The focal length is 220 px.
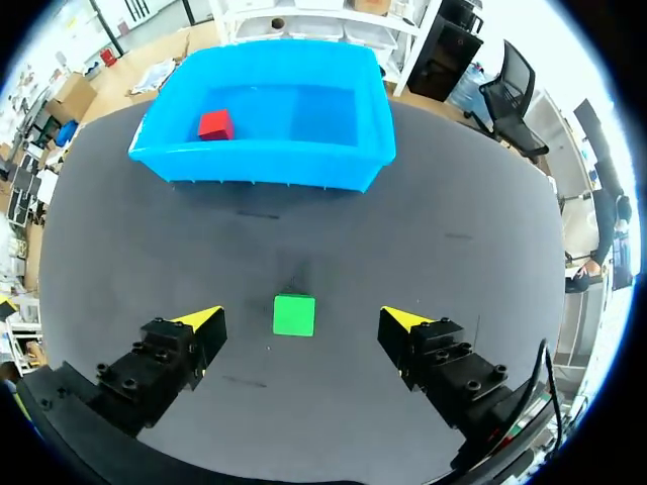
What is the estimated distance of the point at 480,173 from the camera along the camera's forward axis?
0.211 m

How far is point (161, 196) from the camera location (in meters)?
0.189

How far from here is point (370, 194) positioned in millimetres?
196

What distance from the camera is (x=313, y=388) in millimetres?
157

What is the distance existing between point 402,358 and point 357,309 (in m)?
0.097

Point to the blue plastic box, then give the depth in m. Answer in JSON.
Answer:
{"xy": [258, 165], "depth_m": 0.160}

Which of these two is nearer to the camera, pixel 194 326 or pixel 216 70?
pixel 194 326

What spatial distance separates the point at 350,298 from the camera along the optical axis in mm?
176

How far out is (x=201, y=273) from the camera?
17.6 centimetres

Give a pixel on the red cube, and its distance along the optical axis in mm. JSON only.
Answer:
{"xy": [214, 123], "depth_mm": 177}

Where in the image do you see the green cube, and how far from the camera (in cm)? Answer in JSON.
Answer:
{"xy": [294, 314], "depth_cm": 14.6}

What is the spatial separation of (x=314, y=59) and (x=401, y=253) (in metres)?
0.235

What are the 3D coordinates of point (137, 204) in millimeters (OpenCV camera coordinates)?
(-201, -37, 185)

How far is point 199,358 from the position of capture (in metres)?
0.066

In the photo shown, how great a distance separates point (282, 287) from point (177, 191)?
0.149 m

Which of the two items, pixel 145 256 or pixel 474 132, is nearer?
pixel 145 256

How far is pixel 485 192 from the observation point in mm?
205

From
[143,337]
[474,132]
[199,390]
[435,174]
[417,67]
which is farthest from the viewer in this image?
[417,67]

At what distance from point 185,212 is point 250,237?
7.6 centimetres

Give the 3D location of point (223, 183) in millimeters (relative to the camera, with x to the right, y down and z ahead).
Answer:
(-87, -52, 195)
